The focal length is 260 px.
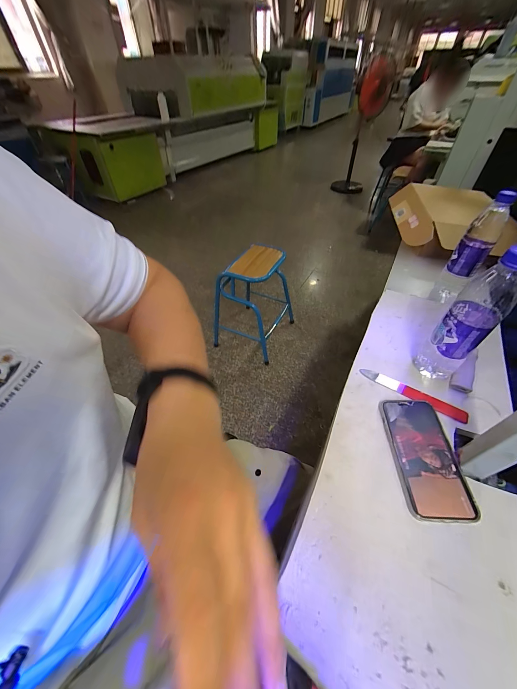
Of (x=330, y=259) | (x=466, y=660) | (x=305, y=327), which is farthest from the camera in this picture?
(x=330, y=259)

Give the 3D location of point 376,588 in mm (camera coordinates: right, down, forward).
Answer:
(128, 265, 279)

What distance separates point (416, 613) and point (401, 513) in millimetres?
88

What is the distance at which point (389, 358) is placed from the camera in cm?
48.9

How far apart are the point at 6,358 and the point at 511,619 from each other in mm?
512

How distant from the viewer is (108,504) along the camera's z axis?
27.5cm

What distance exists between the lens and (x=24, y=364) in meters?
0.18

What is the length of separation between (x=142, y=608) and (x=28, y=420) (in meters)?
0.30

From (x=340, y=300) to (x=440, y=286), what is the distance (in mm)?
1153

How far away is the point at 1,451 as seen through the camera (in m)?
0.17

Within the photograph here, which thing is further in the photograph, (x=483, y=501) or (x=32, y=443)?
(x=483, y=501)

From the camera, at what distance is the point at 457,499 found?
1.060 feet

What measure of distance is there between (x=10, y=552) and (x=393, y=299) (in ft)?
2.34

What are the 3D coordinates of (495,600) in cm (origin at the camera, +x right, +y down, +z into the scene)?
(25.0, 27.0, 27.1)

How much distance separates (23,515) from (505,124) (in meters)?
1.72

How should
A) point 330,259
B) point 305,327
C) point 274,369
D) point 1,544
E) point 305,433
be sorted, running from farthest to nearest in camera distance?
point 330,259 → point 305,327 → point 274,369 → point 305,433 → point 1,544

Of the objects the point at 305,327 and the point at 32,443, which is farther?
the point at 305,327

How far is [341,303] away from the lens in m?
1.77

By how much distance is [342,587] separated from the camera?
0.916 ft

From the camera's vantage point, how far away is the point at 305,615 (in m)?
0.27

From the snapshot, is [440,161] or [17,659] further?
[440,161]

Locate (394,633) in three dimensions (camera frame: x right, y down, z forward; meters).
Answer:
(0.136, 0.290, 0.257)

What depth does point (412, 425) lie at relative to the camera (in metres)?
0.39
